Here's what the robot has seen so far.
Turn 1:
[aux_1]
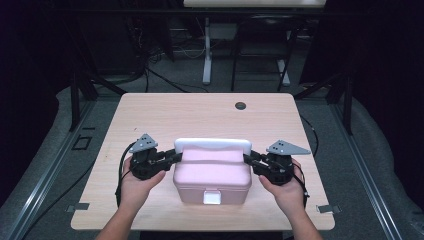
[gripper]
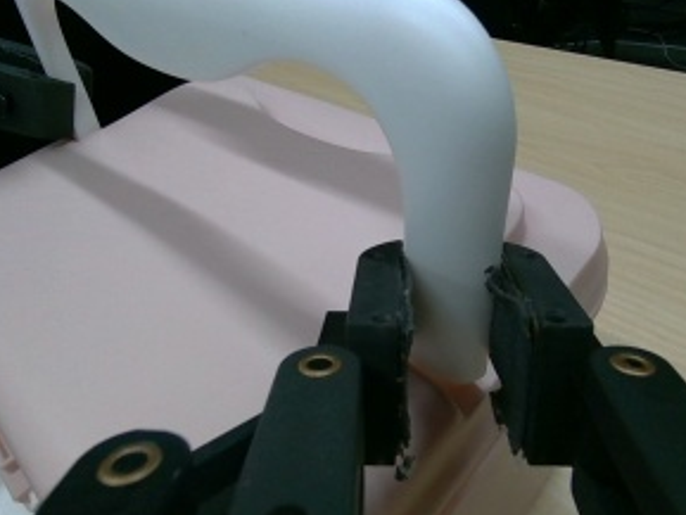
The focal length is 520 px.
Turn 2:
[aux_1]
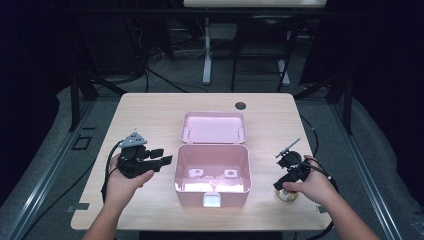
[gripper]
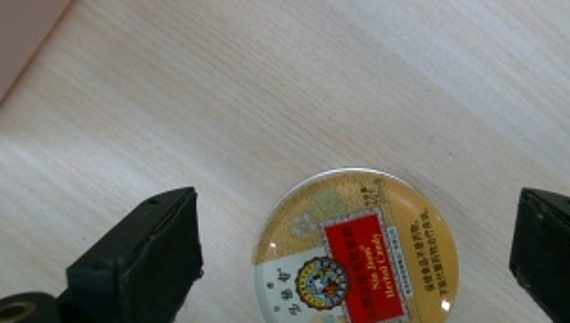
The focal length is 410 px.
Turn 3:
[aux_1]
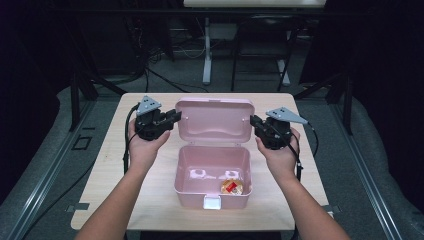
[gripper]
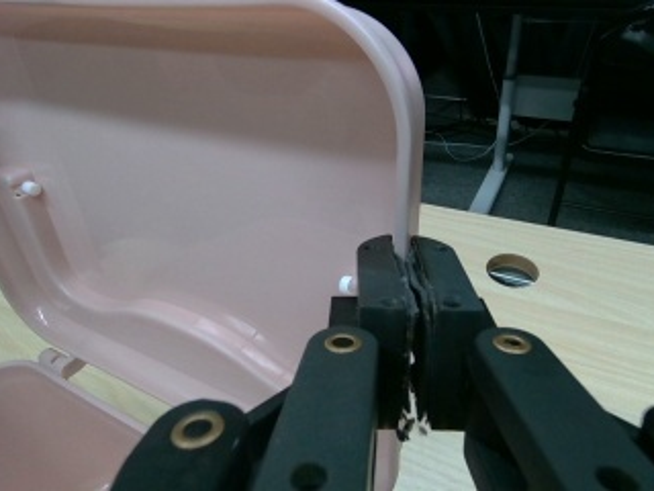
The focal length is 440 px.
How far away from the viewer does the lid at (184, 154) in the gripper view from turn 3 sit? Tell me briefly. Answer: The depth is 17.8 centimeters.
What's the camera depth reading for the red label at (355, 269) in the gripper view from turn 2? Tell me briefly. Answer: I'd estimate 13.4 centimeters.
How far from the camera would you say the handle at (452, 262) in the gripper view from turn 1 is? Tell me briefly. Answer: Roughly 8.7 centimeters.
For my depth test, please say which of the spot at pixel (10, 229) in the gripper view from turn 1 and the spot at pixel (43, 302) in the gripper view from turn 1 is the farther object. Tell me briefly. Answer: I think the spot at pixel (10, 229) in the gripper view from turn 1.
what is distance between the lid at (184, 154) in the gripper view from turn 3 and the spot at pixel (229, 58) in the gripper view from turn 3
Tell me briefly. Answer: Around 5.2 centimeters.
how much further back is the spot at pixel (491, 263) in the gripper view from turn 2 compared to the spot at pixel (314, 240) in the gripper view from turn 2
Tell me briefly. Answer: The spot at pixel (491, 263) in the gripper view from turn 2 is 2.3 centimeters farther back.
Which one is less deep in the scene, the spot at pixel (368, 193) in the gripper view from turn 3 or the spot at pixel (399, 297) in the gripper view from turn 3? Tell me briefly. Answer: That's the spot at pixel (399, 297) in the gripper view from turn 3.
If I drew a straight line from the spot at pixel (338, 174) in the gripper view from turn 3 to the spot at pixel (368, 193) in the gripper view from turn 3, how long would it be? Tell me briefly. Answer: They're about 1.3 centimeters apart.
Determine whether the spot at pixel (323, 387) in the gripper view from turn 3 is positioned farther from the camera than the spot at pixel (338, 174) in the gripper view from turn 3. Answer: no
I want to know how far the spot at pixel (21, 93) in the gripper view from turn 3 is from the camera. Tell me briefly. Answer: Approximately 20.1 centimeters.
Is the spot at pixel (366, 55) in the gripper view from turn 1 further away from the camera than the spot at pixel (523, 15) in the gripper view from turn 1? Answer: no
